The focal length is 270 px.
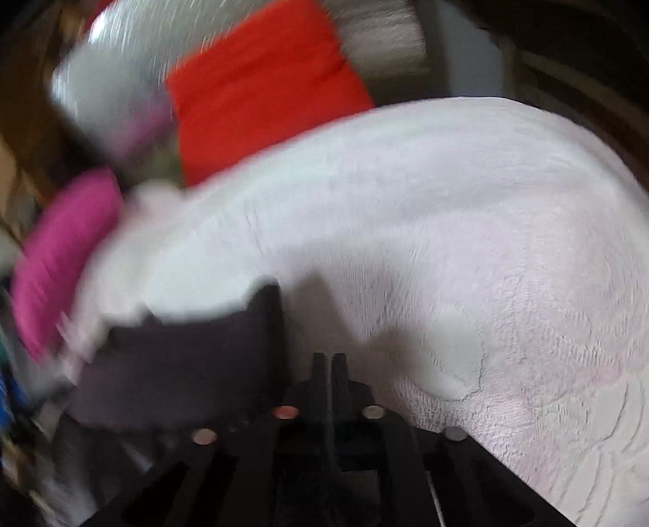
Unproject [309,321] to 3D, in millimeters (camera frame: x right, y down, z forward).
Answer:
(-9, 34, 151)

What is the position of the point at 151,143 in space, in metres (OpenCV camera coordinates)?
(-0.504, -0.369, 0.593)

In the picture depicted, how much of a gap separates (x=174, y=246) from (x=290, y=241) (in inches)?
8.50

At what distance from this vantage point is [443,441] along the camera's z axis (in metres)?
0.06

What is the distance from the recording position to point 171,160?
65.8 centimetres

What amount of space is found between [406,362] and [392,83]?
627 mm

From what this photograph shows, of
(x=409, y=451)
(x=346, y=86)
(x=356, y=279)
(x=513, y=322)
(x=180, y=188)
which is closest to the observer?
(x=409, y=451)

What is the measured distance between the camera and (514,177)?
156 millimetres

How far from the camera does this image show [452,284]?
0.13 meters

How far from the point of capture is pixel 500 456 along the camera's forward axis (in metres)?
0.07

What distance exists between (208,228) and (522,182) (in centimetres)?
33.0

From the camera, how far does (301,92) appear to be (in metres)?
0.38

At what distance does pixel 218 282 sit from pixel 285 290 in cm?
8.2

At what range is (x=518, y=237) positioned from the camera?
12.7 cm

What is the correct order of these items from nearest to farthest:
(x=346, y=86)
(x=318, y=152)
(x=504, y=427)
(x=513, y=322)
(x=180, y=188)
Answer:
(x=504, y=427)
(x=513, y=322)
(x=318, y=152)
(x=346, y=86)
(x=180, y=188)

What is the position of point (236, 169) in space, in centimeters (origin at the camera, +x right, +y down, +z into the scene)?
(-13.8, -15.1, 38.2)

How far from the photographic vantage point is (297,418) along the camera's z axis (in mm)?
73

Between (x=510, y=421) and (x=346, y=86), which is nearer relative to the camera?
(x=510, y=421)

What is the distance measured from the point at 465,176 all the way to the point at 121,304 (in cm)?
46.0

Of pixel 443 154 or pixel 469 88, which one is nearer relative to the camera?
pixel 443 154

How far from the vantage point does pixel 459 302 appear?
121mm

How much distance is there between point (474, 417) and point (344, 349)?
0.07 m

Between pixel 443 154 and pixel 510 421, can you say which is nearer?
pixel 510 421
